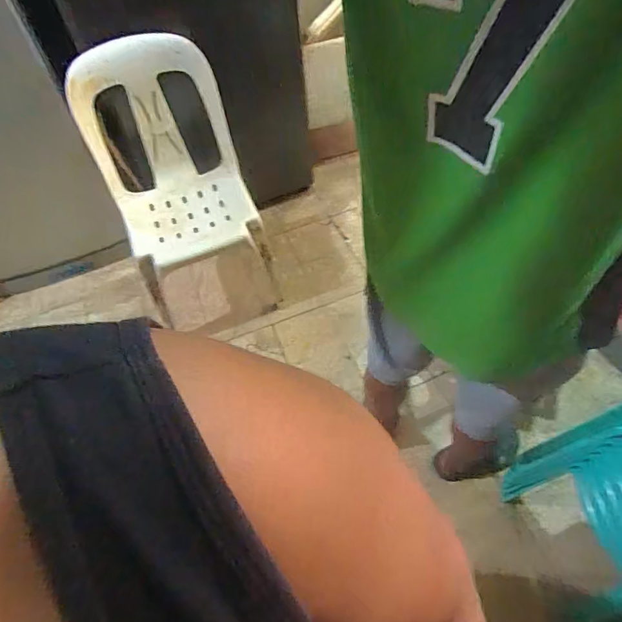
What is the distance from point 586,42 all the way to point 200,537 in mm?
392

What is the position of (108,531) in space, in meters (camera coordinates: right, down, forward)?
(-0.055, 0.060, 0.122)

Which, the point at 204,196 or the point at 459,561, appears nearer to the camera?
the point at 459,561

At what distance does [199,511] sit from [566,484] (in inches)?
50.71

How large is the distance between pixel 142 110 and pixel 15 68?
0.301 metres

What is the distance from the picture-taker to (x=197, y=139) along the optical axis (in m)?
1.324

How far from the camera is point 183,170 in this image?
1.362 meters

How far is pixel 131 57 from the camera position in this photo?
115.8 cm

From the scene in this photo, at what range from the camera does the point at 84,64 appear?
113.8 cm

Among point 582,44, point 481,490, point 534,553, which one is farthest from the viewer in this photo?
point 481,490

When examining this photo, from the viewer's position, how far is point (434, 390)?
1319 mm

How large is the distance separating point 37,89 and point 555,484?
1681 millimetres

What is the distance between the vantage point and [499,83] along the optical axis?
358 millimetres

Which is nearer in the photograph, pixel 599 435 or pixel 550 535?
pixel 599 435

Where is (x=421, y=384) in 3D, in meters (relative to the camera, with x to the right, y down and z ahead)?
(0.328, 0.219, 1.332)

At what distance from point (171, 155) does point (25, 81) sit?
0.387 meters

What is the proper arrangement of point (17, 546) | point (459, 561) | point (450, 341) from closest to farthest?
point (17, 546)
point (459, 561)
point (450, 341)

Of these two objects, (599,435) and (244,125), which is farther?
(244,125)

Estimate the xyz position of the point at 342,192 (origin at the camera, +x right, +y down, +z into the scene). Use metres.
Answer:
(0.126, -0.479, 1.816)

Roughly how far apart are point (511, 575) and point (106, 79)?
160.3 cm

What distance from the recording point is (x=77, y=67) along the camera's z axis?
114.0 centimetres

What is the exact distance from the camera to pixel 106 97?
1.207 metres

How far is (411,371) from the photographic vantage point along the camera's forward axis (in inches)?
36.27
